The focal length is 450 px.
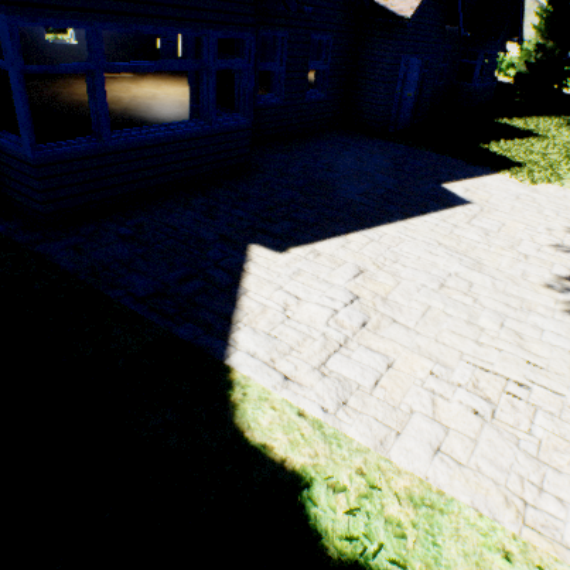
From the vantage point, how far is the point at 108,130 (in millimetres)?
6638

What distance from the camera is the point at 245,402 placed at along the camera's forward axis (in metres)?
4.05

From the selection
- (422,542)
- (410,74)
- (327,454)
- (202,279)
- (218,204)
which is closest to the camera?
(422,542)

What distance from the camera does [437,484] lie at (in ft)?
11.3

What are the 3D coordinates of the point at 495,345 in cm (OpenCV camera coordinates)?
(239, 69, 491)

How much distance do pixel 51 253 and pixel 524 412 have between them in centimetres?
565

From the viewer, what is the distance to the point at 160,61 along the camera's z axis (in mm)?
19530

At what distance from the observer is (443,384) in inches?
171

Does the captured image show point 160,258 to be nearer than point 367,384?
No

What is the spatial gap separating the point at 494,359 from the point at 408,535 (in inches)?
90.8

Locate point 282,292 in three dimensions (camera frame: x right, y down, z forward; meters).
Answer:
(-0.01, 0.08, 5.57)

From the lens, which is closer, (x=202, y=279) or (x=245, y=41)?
(x=202, y=279)

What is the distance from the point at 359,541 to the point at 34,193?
579 centimetres

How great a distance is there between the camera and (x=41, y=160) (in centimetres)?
612

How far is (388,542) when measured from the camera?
10.1ft

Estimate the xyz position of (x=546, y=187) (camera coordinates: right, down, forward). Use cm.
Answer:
(648, -240, 1035)

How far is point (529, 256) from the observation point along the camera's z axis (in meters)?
6.93

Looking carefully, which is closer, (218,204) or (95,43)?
(95,43)

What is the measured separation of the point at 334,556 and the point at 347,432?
1.00 m

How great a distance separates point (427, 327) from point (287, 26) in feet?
27.8

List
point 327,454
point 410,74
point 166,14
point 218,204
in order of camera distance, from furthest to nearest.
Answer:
point 410,74, point 218,204, point 166,14, point 327,454

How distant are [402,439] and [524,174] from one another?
391 inches

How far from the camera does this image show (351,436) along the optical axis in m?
3.79
